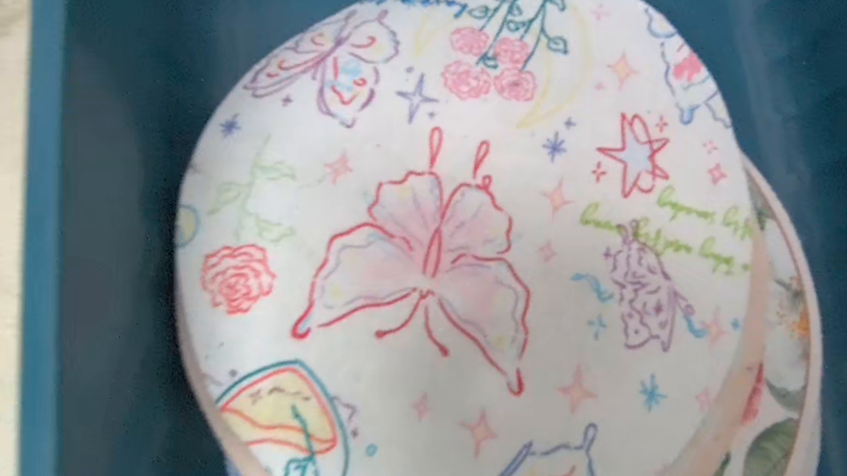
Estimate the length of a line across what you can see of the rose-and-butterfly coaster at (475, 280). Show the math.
Physical size: about 17.0 cm
Edges: (189, 376), (751, 202)
Size in pixels = sqrt((751 - 189)^2 + (376 - 202)^2) = 588 px
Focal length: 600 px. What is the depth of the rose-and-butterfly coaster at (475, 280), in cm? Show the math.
Depth = focal length * physical size / size in pixels = 600 * 17.0 / 588 = 17.3 cm
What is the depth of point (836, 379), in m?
0.216
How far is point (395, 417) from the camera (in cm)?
15.9
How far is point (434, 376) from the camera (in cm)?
16.3
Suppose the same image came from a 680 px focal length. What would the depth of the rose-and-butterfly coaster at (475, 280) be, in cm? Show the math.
Depth = focal length * physical size / size in pixels = 680 * 17.0 / 588 = 19.7 cm
